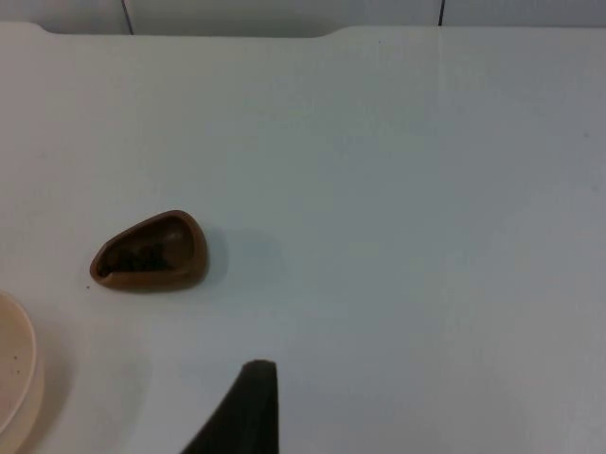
Input: In three-dimensional space, how far apart are the cup @ (150, 252) and the point at (120, 221), in cm?
Output: 5.8 cm.
Input: Of the point at (83, 281) and the point at (198, 397), which is a longer way from the camera?
Output: The point at (83, 281).
Input: I'd like to know which is nearer the camera: the cup @ (150, 252) or the point at (504, 74).
Output: The cup @ (150, 252).
Input: Say the depth of the point at (345, 325). Measure in cm.
Output: 44.8 cm.
Input: Checking: how far is the point at (120, 221) from my camera right now, in cm?
Output: 53.0 cm.
Input: 20 cm — is the point at (166, 179) closer than that to the camera? True or false?
Output: False.
